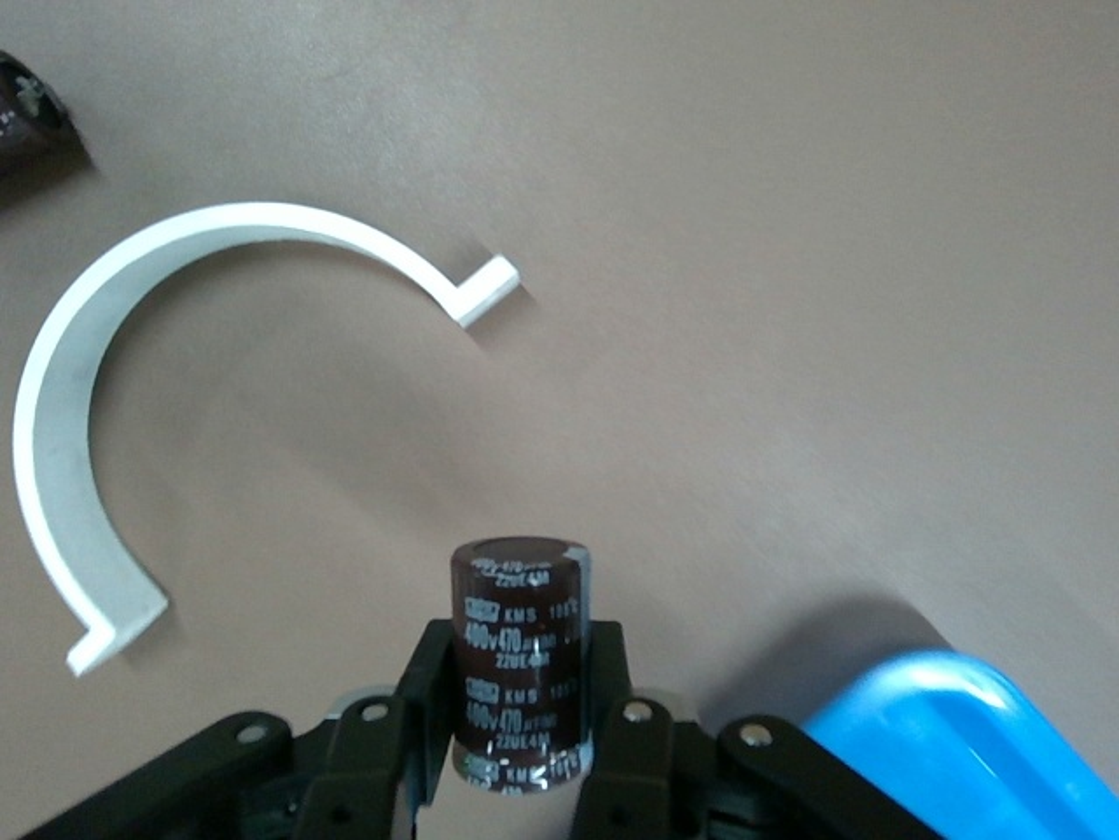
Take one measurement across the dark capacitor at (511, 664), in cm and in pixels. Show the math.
True span ≈ 2.6 cm
Edge pixels: (458, 666), (587, 662)
Apparent span = √((587 − 458)² + (666 − 662)²) = 129 px
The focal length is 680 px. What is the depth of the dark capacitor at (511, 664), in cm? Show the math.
Distance = focal length × true span ÷ apparent span = 680 × 2.6 ÷ 129 = 13.7 cm
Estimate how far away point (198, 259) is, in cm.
23.2
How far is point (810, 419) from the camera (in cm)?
24.4
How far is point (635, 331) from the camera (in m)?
0.239
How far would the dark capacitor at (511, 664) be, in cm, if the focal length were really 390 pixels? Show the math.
Distance = focal length × true span ÷ apparent span = 390 × 2.6 ÷ 129 = 7.9 cm
